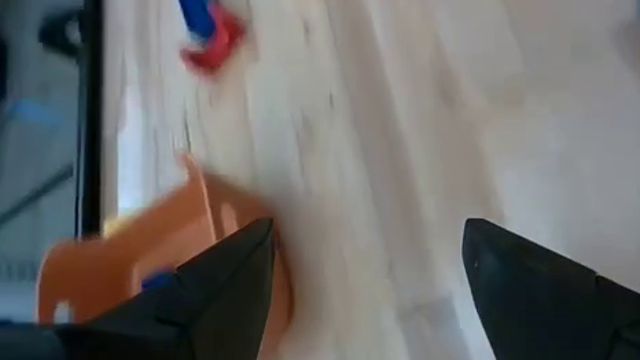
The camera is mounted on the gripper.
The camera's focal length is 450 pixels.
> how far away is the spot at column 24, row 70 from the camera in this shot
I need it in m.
2.970 m
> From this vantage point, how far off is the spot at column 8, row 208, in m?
2.642 m
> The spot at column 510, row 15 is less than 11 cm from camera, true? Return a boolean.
False
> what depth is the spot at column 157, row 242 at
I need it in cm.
41.0 cm
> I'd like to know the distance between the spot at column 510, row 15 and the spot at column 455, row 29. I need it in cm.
3.5 cm
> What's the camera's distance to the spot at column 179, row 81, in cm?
45.8 cm
